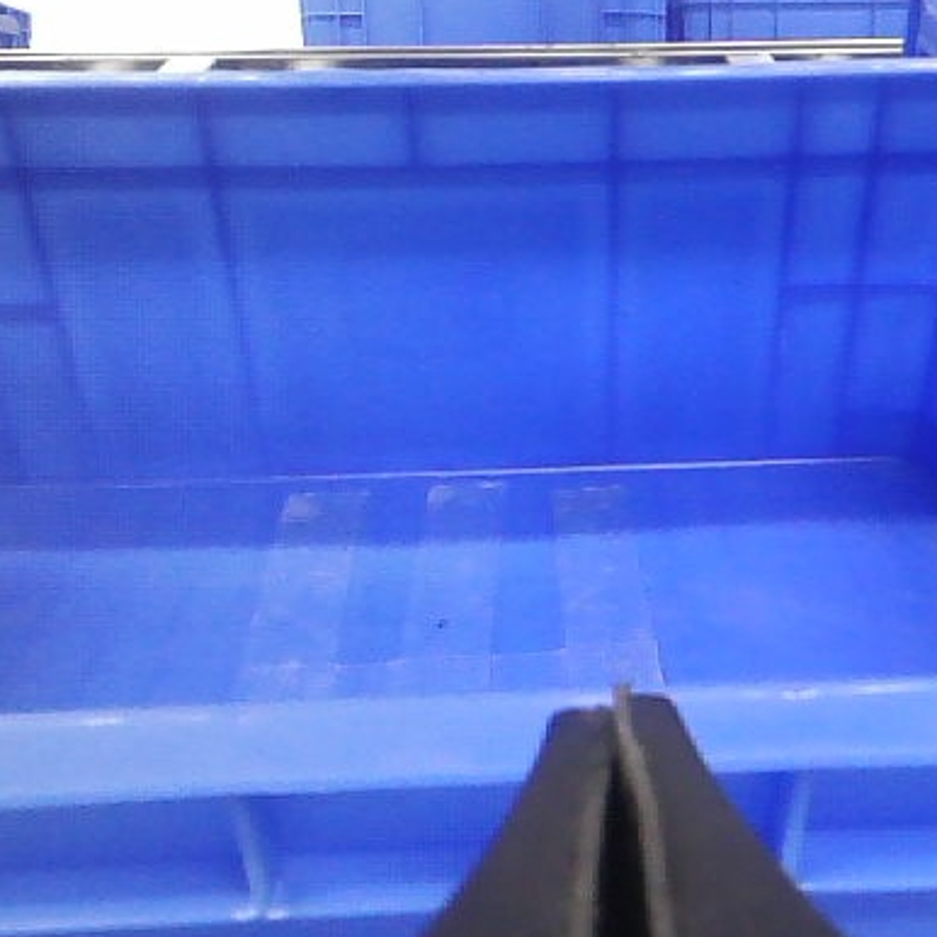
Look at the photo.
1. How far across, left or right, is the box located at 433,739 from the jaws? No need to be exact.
2 cm left
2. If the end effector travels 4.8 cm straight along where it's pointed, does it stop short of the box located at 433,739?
Nope
